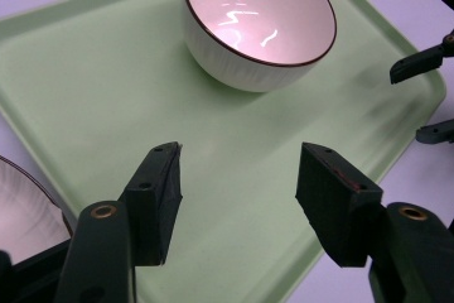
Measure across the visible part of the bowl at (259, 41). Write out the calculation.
Actual span ≈ 10.1 cm
Edge pixels: (187, 46), (331, 46)
Span in pixels = 331 - 187 = 144 px
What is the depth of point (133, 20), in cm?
23.3
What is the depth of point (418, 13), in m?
0.365
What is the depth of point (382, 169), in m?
0.241
